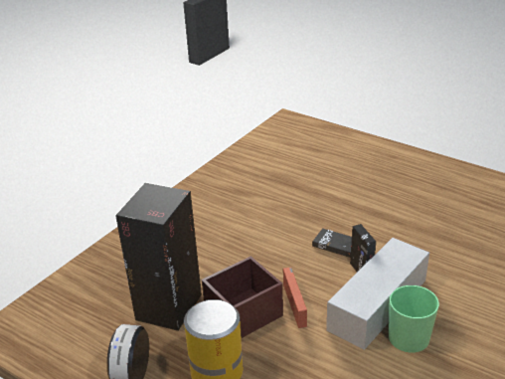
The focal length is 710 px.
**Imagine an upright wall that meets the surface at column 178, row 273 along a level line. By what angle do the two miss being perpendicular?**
90 degrees

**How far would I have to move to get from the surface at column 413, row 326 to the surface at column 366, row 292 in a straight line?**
90 millimetres

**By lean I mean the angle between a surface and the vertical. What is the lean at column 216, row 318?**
90 degrees

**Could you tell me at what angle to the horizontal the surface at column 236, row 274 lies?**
90 degrees

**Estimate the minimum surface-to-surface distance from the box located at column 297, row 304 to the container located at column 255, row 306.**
16 millimetres

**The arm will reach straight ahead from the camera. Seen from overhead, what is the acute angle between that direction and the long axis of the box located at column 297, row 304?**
10 degrees

